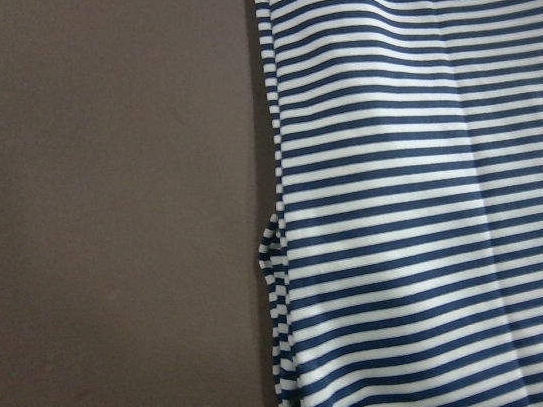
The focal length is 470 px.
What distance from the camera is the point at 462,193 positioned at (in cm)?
17.6

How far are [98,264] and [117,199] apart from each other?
0.078ft

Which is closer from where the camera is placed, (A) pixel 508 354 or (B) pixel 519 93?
(A) pixel 508 354

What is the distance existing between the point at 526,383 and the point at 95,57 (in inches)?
7.83

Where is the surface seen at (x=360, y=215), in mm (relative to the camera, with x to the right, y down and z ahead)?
(32, 4, 166)

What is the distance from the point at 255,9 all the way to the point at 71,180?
9.9 centimetres

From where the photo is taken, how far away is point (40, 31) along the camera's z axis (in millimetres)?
182

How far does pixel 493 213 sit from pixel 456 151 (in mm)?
28

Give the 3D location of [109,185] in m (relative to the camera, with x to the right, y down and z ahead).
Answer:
(-0.059, -0.007, 0.172)

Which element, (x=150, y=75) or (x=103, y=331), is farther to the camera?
(x=150, y=75)

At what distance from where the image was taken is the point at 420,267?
16.5cm

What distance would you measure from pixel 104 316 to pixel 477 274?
0.134m

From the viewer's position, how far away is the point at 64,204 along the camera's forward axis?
0.169 m

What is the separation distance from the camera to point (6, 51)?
180mm

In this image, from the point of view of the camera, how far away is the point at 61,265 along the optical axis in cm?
16.5

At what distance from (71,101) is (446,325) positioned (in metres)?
0.159

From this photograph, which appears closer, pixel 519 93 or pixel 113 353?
pixel 113 353

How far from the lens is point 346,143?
0.172m

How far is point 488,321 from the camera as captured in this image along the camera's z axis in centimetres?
16.5

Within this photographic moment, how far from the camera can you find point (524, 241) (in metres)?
0.173

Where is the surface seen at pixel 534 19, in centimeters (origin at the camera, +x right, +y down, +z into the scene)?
(11.4, -8.0, 19.6)
